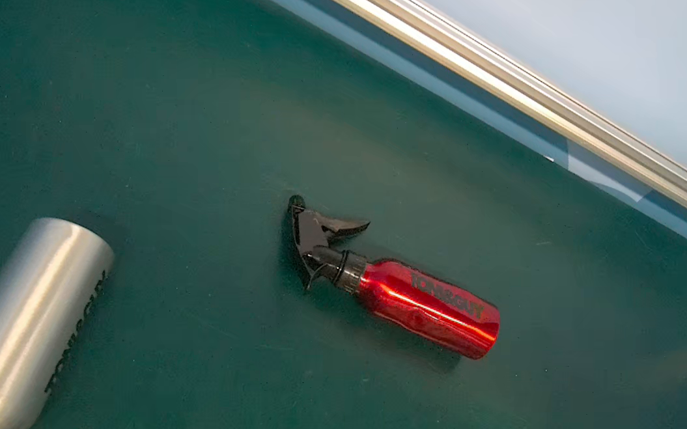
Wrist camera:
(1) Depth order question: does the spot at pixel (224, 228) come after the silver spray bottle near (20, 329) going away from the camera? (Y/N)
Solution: Y
